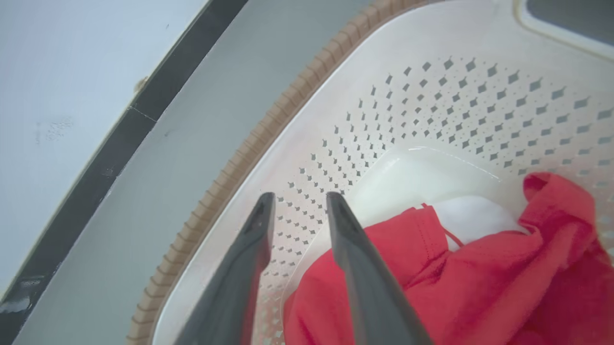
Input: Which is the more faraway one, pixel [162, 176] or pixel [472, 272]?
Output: Looking at pixel [162, 176] and pixel [472, 272], the one further back is pixel [162, 176].
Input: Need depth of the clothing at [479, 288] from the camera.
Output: The depth of the clothing at [479, 288] is 153 mm.
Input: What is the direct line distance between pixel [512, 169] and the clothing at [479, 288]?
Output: A string stretched from pixel [512, 169] to the clothing at [479, 288] would measure 96 mm.
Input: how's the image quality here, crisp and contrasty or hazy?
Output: It's a bit hazy and washed out, with soft focus.
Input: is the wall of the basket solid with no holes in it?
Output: No, the basket wall is perforated with lots of small holes.
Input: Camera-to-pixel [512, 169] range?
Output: In this image, the depth of pixel [512, 169] is roughly 179 mm.
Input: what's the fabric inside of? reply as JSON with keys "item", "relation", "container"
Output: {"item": "fabric", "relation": "in", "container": "basket"}
